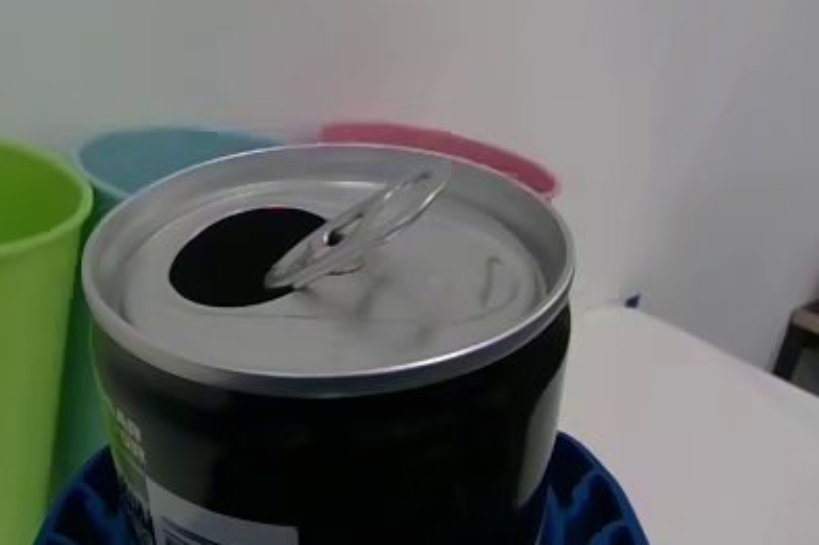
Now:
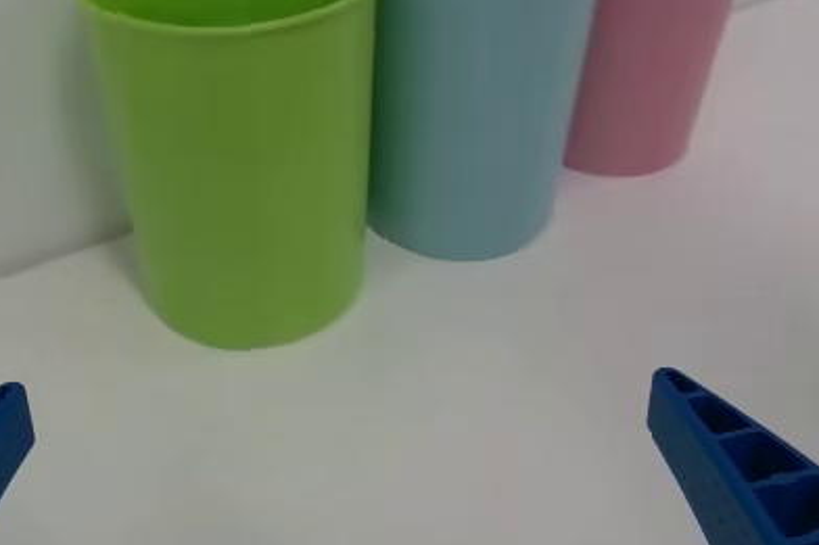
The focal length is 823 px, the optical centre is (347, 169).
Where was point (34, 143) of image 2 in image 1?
out of view
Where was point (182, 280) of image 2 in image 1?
out of view
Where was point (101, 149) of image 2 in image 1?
out of view
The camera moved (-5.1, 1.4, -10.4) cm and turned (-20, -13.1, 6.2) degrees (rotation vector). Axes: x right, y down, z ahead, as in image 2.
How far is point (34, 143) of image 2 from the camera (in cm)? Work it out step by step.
Same point in image 1: out of view, so can't triangulate
Estimated depth ≈ 53.5 cm
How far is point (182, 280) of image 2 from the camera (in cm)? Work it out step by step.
Same point in image 1: out of view, so can't triangulate
Estimated depth ≈ 49.0 cm
